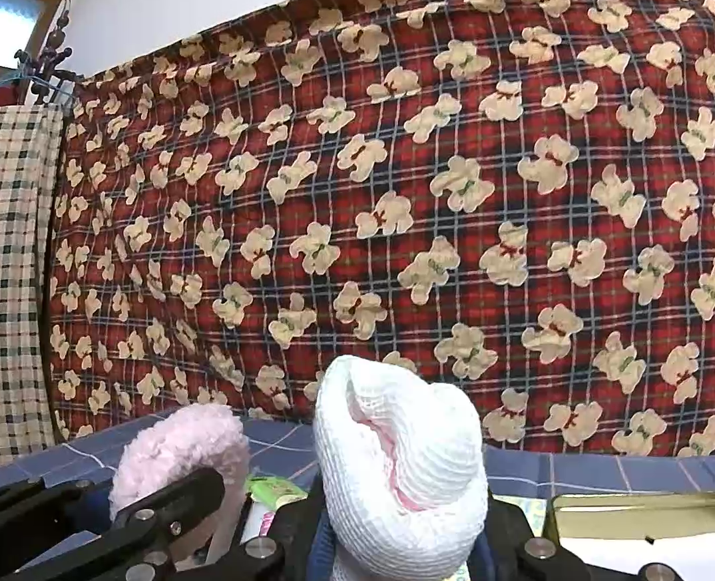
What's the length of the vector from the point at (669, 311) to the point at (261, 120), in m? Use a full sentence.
The straight-line distance between the point at (669, 311) and the point at (261, 120) is 0.659 m.
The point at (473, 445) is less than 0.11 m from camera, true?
yes
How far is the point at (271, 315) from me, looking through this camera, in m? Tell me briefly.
The point at (271, 315) is at a depth of 0.586 m.
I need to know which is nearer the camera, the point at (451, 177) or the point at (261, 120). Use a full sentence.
Comparing the point at (451, 177) with the point at (261, 120), the nearer to the camera is the point at (451, 177).
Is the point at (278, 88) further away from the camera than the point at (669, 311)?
yes
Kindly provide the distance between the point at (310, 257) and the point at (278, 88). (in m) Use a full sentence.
The point at (278, 88) lies at a distance from the point at (310, 257) of about 0.303 m.
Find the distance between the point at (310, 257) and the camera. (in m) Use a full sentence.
The point at (310, 257) has a depth from the camera of 0.553 m.
